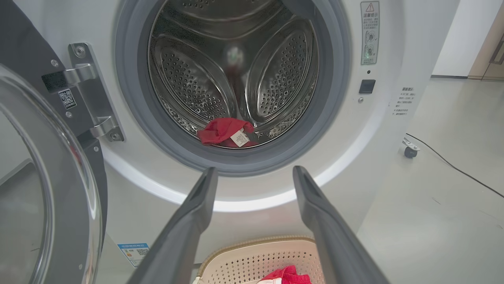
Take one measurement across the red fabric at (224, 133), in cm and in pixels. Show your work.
True size ≈ 6.2 cm
Opposite edges: (224, 146), (226, 117)
Size in pixels = √((226 − 224)² + (146 − 117)²) = 29 px
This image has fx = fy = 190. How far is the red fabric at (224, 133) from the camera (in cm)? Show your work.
Depth = focal length × true size ÷ size in pixels = 190 × 6.2 ÷ 29 = 40.6 cm
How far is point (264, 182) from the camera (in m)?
0.355
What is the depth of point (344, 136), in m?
0.316
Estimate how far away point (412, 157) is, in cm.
90.3
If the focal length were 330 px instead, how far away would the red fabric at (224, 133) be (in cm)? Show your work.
Depth = focal length × true size ÷ size in pixels = 330 × 6.2 ÷ 29 = 70.6 cm
